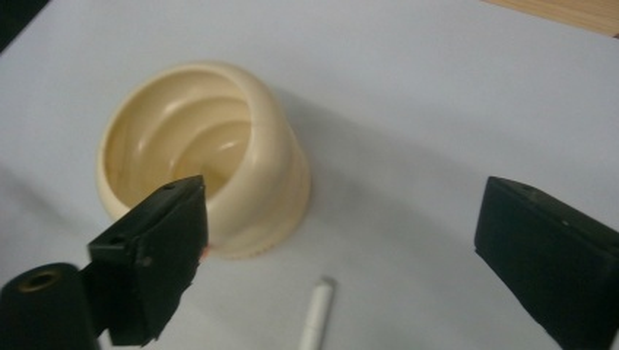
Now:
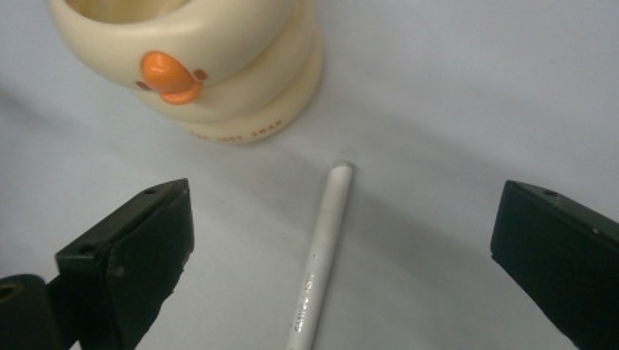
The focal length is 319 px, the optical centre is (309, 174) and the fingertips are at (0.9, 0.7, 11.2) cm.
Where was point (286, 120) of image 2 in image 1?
[279, 241]
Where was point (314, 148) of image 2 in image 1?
[301, 263]
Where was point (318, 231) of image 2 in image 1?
[303, 343]
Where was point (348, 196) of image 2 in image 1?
[328, 312]
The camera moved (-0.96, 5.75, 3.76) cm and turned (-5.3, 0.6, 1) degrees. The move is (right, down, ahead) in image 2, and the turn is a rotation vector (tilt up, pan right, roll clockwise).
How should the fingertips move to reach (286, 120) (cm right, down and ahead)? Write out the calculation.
In image 1: (279, 241)
Lens distortion: small
Corrected for the turn = (279, 241) rotated by (5.3, -0.6, -1) degrees = (277, 211)
Shift in y = 211 − 120 = 91 px
Pixels from centre = 211 − 174 = 37 px
Depth = (focal length × move down − pixels from centre × move ahead) / shift = (319 × 5.75 − 37 × 3.76) / 91 = (1834.25 − 139.12) / 91 = 1695.13 / 91 = 18.6 cm
Right of the camera = (x − centre x) × depth / focal length = (286 − 309) × 18.6 / 319 = -1.3 cm
Down from the camera = (y − centre y) × depth / focal length = (120 − 174) × 18.6 / 319 = -3.1 cm
From the fingertips = (right, down, depth) − fingertips = (-1.3, -3.1, 18.6) − (0.9, 0.7, 11.2) = (-2.2, -3.8, 7.4) cm
Between the fingers? no
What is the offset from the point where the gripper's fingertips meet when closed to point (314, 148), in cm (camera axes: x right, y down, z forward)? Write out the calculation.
In image 1: (301, 263)
Lens distortion: small
Corrected for the turn = (301, 263) rotated by (5.3, -0.6, -1) degrees = (299, 232)
Shift in y = 232 − 148 = 84 px
Pixels from centre = 232 − 174 = 58 px
Depth = (focal length × move down − pixels from centre × move ahead) / shift = (319 × 5.75 − 58 × 3.76) / 84 = (1834.25 − 218.08) / 84 = 1616.17 / 84 = 19.2 cm
Right of the camera = (x − centre x) × depth / focal length = (314 − 309) × 19.2 / 319 = 0.3 cm
Down from the camera = (y − centre y) × depth / focal length = (148 − 174) × 19.2 / 319 = -1.6 cm
From the fingertips = (right, down, depth) − fingertips = (0.3, -1.6, 19.2) − (0.9, 0.7, 11.2) = (-0.6, -2.3, 8.0) cm
Between the fingers? no
